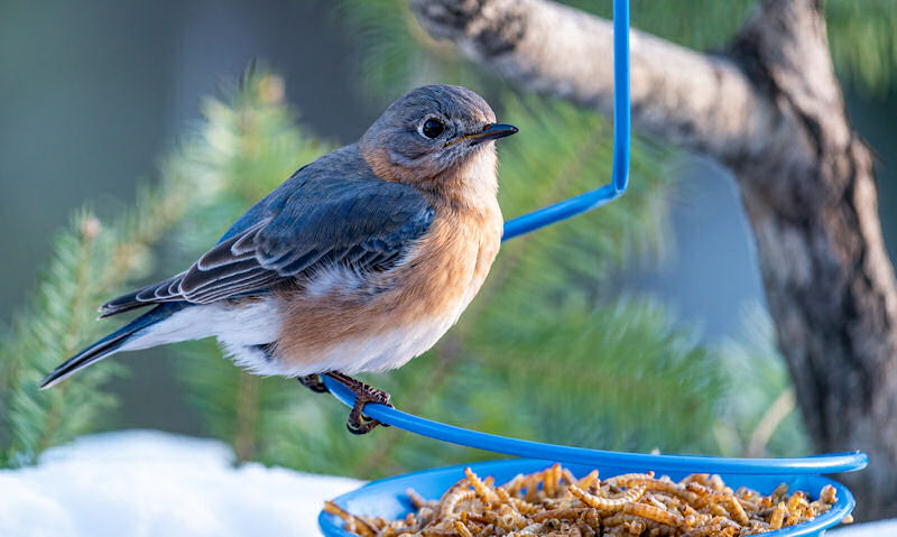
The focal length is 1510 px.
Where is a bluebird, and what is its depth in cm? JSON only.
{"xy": [343, 257], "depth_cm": 43.5}
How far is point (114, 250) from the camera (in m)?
0.49
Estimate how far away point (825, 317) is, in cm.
51.8
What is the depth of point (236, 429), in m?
0.50
